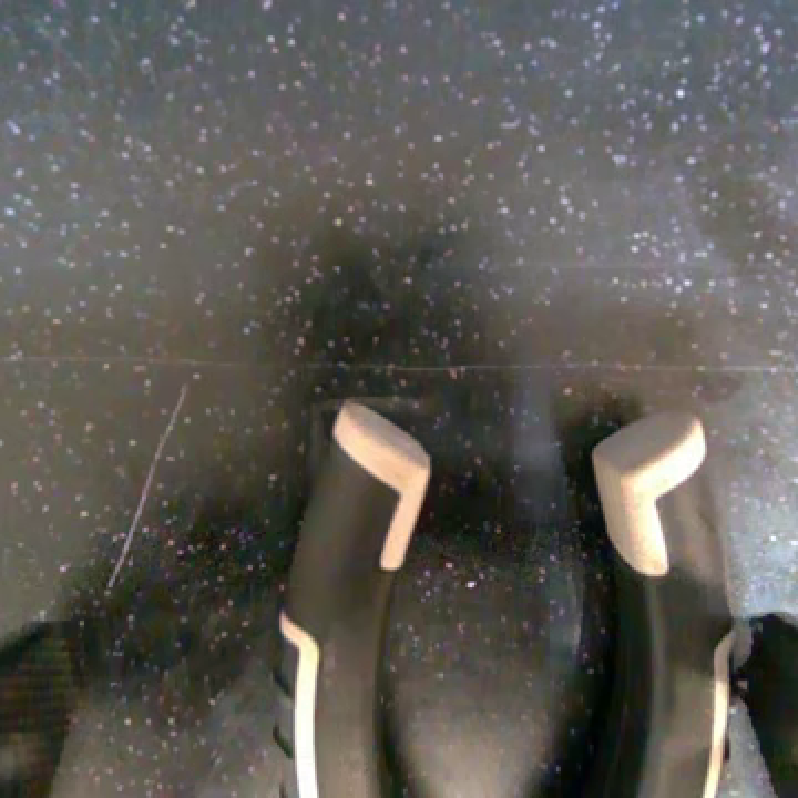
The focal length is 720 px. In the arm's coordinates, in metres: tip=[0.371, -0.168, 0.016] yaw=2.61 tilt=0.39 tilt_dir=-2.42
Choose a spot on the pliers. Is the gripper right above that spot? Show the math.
Pliers: pixel (346, 599)
Spot straight below the gripper: (394, 667)
Offset right in the image ~ -0.006 m
Offset up in the image ~ 0.015 m
Image right, in the arm's axes = (cos(yaw), sin(yaw)) = (cos(2.61), sin(2.61)) = (-0.862, 0.507)
Image up, in the arm's axes = (-sin(yaw), cos(yaw)) = (-0.507, -0.862)
Move = offset right * image right + offset up * image up = -0.006 * (-0.862, 0.507) + 0.015 * (-0.507, -0.862) = (-0.002, -0.016) m
New position = tip + move = (0.371, -0.168) + (-0.002, -0.016) = (0.369, -0.184) m
Length of the move = sqrt((-0.002)**2 + (-0.016)**2) = 0.016 m
Lined up (within 0.02 m)? 0.016 < 0.02, so yes
